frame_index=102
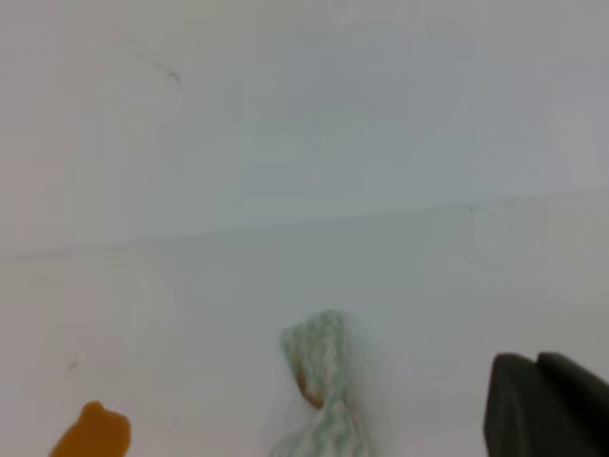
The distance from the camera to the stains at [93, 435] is 51 cm.
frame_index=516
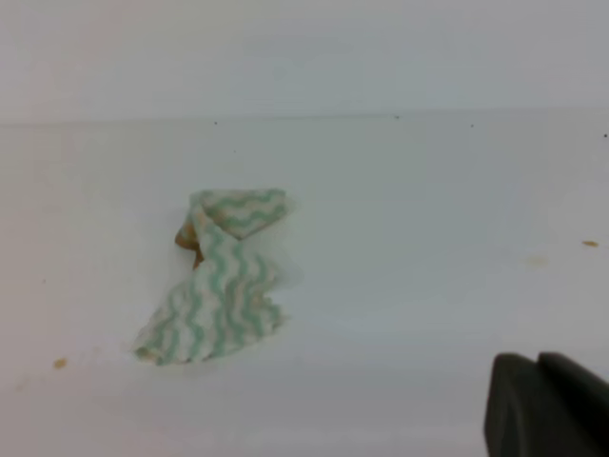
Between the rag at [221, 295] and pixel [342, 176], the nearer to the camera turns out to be the rag at [221, 295].
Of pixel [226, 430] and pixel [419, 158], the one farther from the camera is pixel [419, 158].
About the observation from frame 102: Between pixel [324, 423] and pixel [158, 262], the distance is 34 cm.
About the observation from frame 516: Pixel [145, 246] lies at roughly 47 cm from the camera.
